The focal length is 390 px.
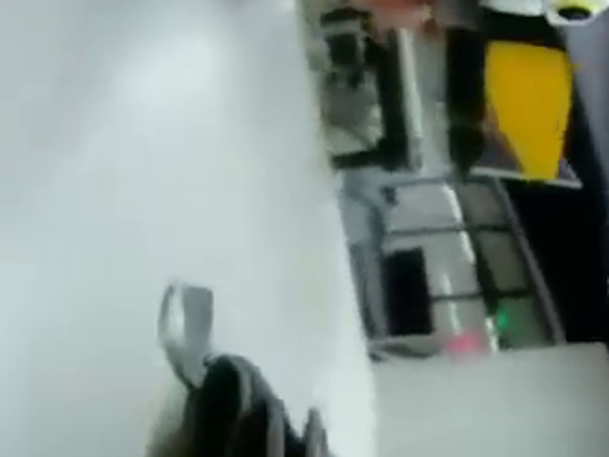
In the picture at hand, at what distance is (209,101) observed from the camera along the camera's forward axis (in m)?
0.181

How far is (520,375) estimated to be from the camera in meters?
2.402

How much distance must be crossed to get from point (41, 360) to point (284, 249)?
0.218 meters

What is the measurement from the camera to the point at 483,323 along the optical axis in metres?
3.466

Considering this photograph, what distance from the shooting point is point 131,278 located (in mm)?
108

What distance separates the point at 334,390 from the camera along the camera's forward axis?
39.4 centimetres

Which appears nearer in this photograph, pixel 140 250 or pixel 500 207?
pixel 140 250

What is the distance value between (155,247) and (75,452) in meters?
0.070

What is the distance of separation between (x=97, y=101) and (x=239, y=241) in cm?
11.2

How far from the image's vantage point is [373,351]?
9.006 feet

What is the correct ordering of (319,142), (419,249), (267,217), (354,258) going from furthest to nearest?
(419,249) → (354,258) → (319,142) → (267,217)

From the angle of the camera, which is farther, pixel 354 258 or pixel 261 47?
pixel 354 258

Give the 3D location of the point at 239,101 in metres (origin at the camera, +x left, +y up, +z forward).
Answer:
(0.039, 0.076, 0.225)

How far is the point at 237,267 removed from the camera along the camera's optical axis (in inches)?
7.56

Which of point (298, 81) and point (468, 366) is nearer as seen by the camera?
point (298, 81)

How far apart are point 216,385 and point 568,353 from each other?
10.272 ft

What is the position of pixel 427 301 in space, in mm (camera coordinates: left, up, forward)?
(-1100, -630, 3386)

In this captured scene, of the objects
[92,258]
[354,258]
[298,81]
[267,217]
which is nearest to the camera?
[92,258]

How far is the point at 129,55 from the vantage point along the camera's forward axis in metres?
0.116

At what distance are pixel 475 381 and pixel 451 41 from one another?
2.783 meters

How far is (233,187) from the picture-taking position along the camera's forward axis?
20.3 cm

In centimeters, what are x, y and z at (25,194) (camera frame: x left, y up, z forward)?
(6.2, 1.2, 7.2)

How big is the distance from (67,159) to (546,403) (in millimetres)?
3034
